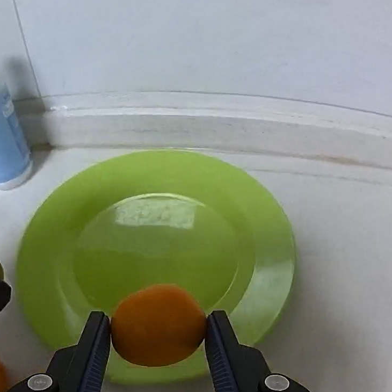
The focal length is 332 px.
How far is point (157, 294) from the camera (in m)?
0.116
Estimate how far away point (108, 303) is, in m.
0.238
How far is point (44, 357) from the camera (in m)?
0.217
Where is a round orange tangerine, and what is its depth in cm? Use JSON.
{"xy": [158, 326], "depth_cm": 10.9}
